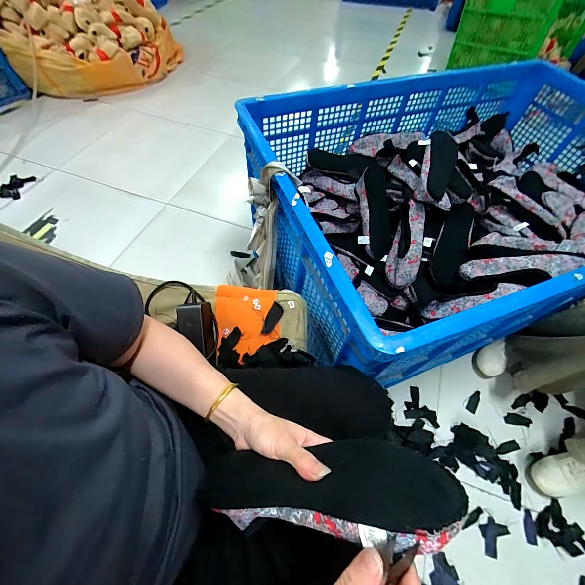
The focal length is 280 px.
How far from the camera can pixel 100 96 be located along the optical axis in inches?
68.79

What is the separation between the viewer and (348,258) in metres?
0.821

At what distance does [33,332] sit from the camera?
0.657 feet

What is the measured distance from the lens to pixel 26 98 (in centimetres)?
168.1

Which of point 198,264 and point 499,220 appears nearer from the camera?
point 499,220

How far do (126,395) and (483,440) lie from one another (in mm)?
924

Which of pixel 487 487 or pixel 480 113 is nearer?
pixel 487 487

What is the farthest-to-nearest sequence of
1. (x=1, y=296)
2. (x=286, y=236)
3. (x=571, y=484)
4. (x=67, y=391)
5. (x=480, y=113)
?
(x=480, y=113)
(x=571, y=484)
(x=286, y=236)
(x=67, y=391)
(x=1, y=296)

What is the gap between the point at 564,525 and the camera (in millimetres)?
710

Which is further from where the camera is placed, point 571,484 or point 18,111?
point 18,111

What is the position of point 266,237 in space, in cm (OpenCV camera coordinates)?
(-5.9, -12.4, 63.9)

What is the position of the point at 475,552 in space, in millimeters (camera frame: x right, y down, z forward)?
(434, 618, 669)

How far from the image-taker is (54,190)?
126.7 centimetres

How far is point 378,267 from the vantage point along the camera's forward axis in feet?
2.686

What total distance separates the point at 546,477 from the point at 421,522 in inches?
32.48

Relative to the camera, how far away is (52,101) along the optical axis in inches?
68.00

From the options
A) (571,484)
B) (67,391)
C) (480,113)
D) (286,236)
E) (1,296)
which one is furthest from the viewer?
(480,113)

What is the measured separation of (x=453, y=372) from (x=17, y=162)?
2.057 m

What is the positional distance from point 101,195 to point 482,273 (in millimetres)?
1484

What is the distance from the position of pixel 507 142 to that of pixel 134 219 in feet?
5.056

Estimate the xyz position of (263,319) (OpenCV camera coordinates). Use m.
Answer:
(-0.054, 0.049, 0.512)

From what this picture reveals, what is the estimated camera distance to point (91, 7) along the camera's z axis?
1770mm

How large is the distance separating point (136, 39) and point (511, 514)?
9.488ft
